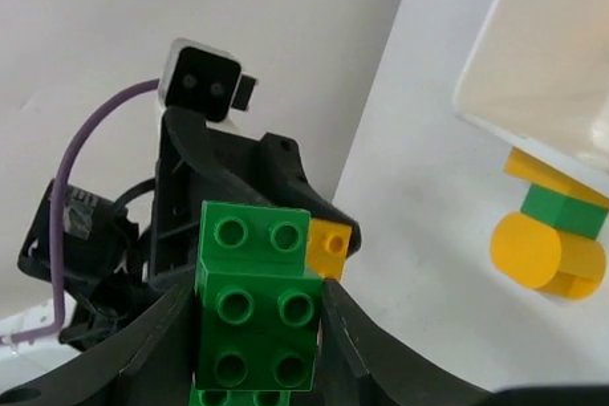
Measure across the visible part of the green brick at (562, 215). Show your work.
Physical size ≈ 1.8 cm
Opposite edges: (558, 229), (569, 197)
Size in the image = sqrt((569 - 558)^2 + (229 - 197)^2) = 34 px
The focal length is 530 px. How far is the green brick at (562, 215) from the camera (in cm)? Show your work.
Distance from the camera = focal length * physical size / size in the image = 530 * 1.8 / 34 = 28.1 cm
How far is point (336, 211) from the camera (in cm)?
23.8
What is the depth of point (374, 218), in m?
0.602
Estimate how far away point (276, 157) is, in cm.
30.1
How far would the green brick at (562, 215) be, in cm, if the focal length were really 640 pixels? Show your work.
Distance from the camera = focal length * physical size / size in the image = 640 * 1.8 / 34 = 33.9 cm
